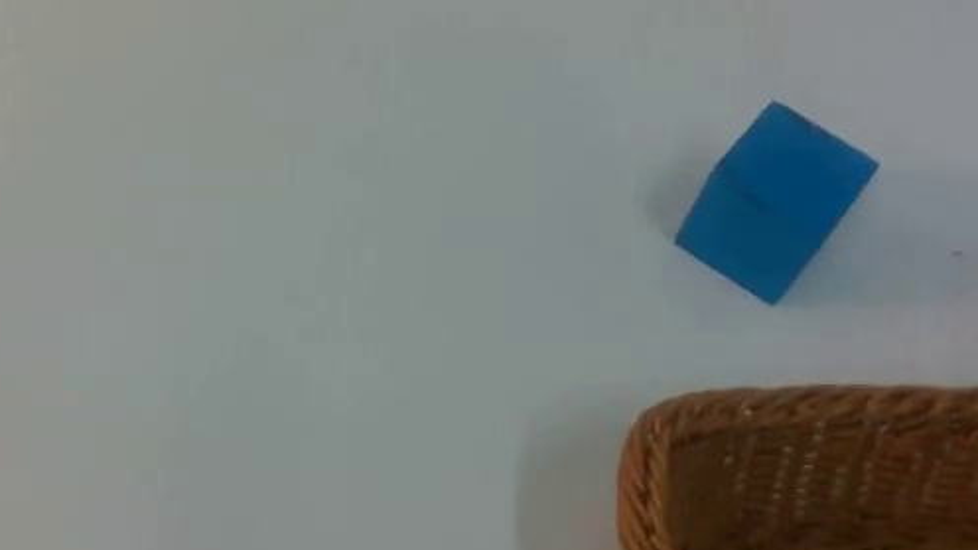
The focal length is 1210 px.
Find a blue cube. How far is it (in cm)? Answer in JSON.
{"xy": [777, 204], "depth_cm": 46.3}
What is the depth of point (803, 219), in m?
0.46
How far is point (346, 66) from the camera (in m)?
0.55
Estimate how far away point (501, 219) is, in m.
0.51
